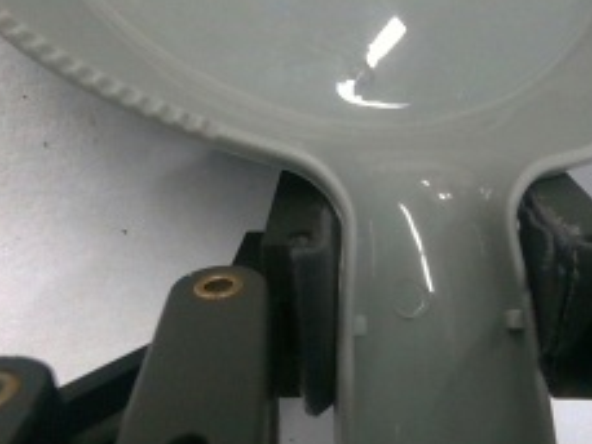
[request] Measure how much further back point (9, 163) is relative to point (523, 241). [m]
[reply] Approximately 0.027 meters.
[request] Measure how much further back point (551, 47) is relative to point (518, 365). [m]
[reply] Approximately 0.044 meters.
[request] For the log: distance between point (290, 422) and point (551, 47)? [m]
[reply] Approximately 0.100 meters.
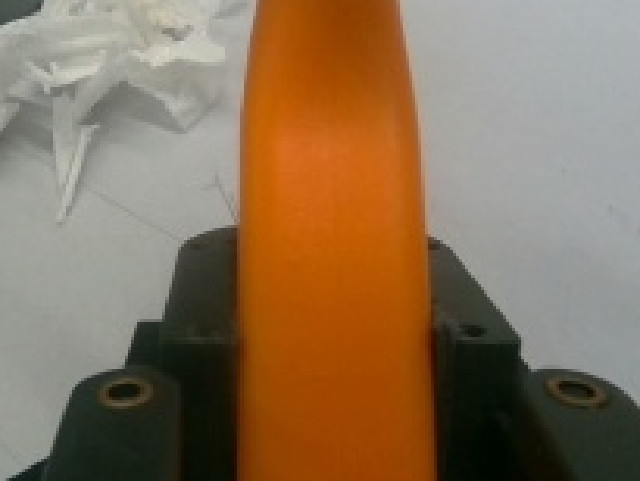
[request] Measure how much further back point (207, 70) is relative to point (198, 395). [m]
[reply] Approximately 0.208 meters.
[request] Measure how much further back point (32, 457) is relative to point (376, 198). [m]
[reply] Approximately 0.115 meters.
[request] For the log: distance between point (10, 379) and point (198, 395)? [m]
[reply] Approximately 0.173 meters.
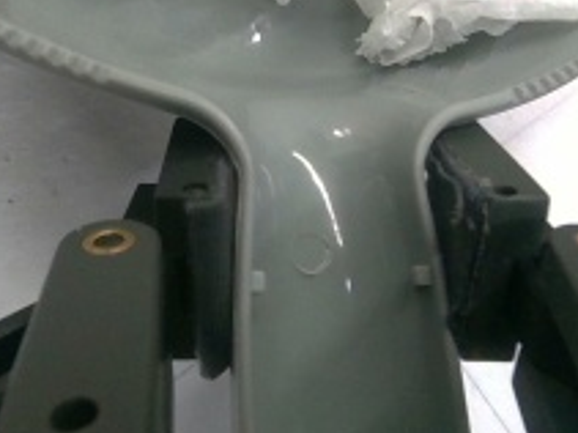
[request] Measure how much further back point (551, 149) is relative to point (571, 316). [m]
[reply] Approximately 0.117 meters.
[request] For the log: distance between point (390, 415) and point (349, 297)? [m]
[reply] Approximately 0.016 meters.
